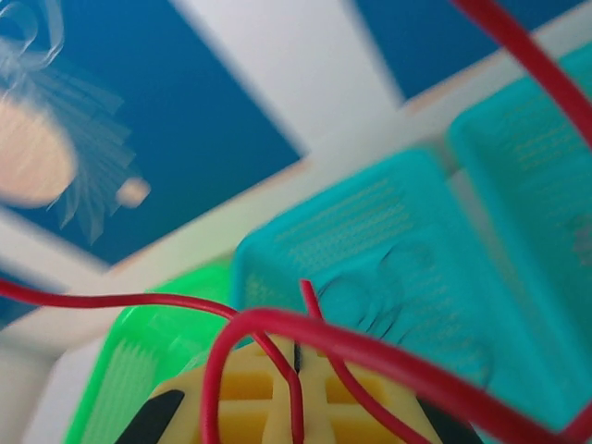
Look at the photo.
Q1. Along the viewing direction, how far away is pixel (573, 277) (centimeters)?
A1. about 31.6 centimeters

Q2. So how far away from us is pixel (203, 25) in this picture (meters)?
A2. about 0.340 meters

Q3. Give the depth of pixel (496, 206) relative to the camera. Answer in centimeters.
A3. about 29.1 centimeters

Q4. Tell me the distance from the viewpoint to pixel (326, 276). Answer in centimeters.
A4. about 48.0 centimeters

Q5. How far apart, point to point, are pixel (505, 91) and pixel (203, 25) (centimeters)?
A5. about 29.9 centimeters

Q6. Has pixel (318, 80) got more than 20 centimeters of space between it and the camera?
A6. yes

